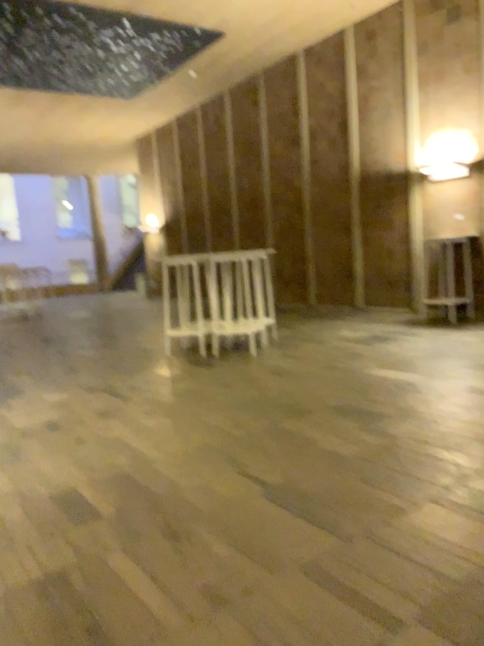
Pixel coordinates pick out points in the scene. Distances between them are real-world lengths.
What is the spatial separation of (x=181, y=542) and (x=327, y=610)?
684mm

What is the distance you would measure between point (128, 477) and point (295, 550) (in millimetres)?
1105

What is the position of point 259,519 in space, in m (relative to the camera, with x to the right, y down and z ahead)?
(0.08, 0.87, 2.31)

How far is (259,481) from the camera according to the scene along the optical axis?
2.68 metres

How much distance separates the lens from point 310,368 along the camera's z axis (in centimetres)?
489

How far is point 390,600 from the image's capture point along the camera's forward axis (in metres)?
1.74

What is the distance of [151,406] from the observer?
4090mm

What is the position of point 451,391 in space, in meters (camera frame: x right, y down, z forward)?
(1.54, 0.55, 3.96)

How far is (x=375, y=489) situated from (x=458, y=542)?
500 millimetres

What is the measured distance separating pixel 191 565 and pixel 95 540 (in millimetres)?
466

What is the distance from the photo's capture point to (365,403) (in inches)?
149

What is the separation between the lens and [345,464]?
2812 millimetres

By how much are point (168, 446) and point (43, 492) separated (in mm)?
780

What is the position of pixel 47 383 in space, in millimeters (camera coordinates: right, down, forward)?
(-1757, 615, 4934)

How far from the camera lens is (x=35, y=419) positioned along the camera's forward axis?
154 inches

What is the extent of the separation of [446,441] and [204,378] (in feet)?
7.56

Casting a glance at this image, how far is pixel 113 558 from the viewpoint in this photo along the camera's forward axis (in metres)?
2.08

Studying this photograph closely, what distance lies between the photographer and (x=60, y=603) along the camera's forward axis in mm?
1836
